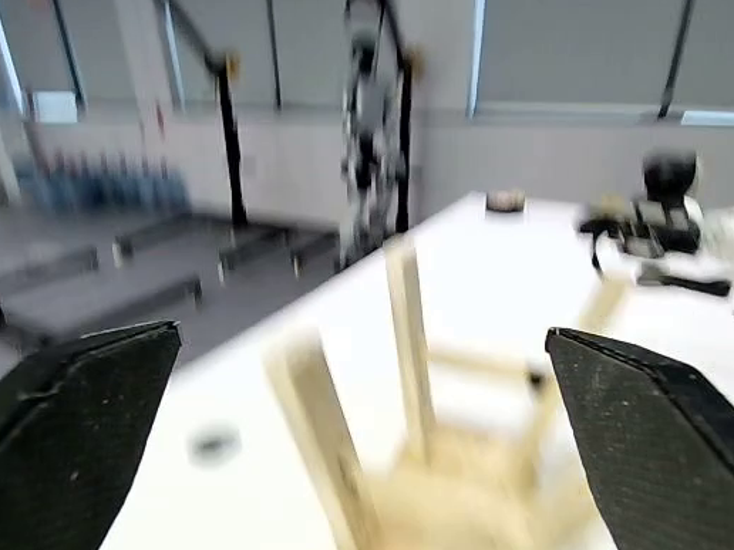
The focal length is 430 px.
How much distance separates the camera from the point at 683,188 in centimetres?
44.7

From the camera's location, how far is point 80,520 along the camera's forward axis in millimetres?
66

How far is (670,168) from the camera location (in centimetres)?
44.5

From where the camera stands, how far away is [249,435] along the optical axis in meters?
0.495

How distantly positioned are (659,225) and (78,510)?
1.732ft

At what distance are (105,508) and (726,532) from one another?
0.094 m

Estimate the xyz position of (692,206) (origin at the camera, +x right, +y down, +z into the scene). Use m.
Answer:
(0.339, -0.071, 0.451)

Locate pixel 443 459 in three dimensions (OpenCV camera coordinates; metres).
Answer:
(0.072, 0.175, 0.398)

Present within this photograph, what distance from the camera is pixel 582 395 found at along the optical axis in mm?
85

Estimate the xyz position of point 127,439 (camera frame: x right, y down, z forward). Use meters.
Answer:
(-0.044, 0.031, 0.079)

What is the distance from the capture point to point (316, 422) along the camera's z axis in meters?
0.241

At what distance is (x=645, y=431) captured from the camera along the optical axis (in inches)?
2.63

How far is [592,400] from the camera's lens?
0.267ft

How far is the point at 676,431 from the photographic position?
0.060m
